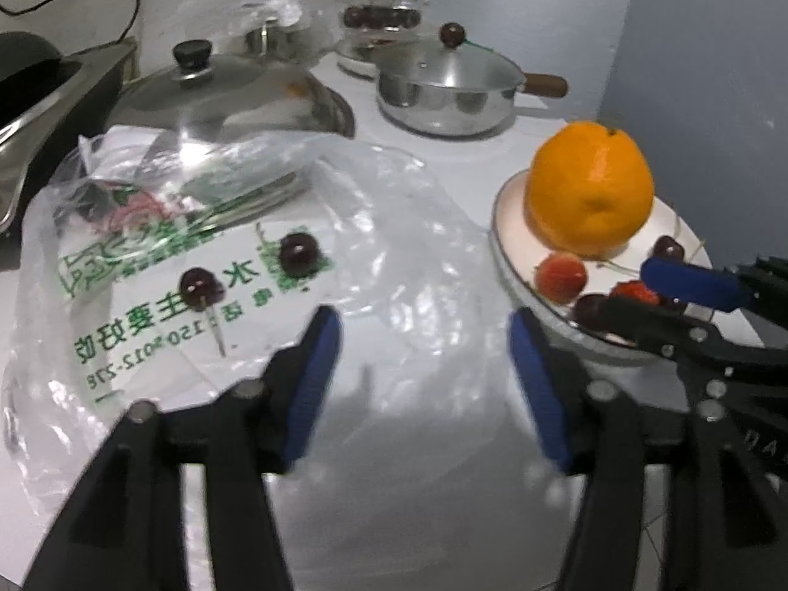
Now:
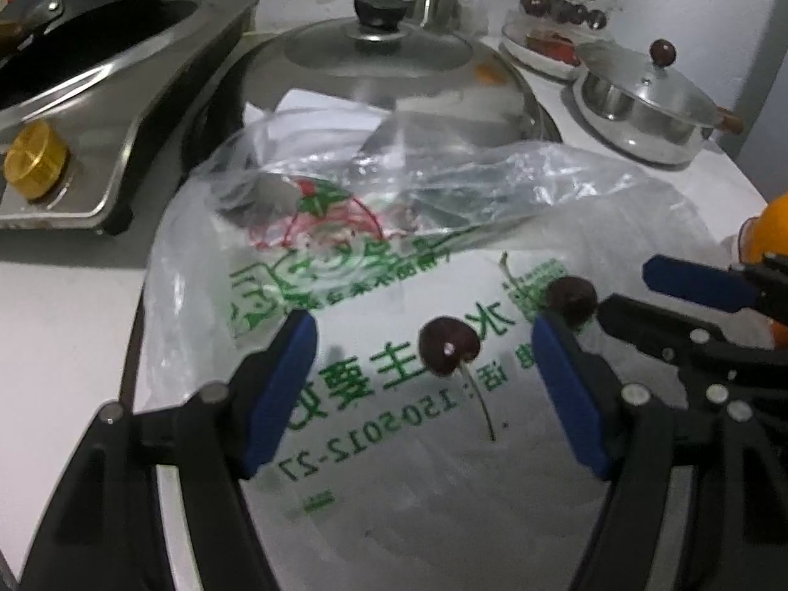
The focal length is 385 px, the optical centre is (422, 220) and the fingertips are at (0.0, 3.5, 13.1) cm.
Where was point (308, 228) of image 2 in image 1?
[124, 217]
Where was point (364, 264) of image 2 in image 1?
[157, 238]
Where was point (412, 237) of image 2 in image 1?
[186, 216]
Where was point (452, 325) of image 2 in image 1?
[197, 273]
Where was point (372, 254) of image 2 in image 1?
[161, 231]
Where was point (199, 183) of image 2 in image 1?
[49, 190]
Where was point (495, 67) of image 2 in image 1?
[299, 82]
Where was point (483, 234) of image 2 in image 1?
[250, 211]
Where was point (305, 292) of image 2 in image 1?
[118, 259]
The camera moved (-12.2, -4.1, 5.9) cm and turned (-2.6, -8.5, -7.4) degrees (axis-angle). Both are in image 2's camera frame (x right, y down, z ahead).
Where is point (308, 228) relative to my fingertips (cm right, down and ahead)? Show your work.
In image 1: (124, 217)
Lens distortion: too large to triangulate
Depth by eye ≈ 18.3 cm
Right of the camera ≈ -5.6 cm
Down from the camera ≈ 0.4 cm
From the fingertips = (right, down, depth) − fingertips = (-5.6, 0.4, 18.3) − (0.0, 3.5, 13.1) = (-5.6, -3.1, 5.2) cm
Between the fingers? no
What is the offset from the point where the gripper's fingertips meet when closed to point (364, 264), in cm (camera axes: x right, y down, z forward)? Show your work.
In image 1: (157, 238)
Lens distortion: too large to triangulate
Depth by eye ≈ 19.5 cm
Right of the camera = (x − centre x) × depth ÷ focal length = (364 − 422) × 19.5 ÷ 385 = -2.9 cm
Down from the camera = (y − centre y) × depth ÷ focal length = (264 − 220) × 19.5 ÷ 385 = 2.2 cm
From the fingertips = (right, down, depth) − fingertips = (-2.9, 2.2, 19.5) − (0.0, 3.5, 13.1) = (-2.9, -1.3, 6.4) cm
Between the fingers? no
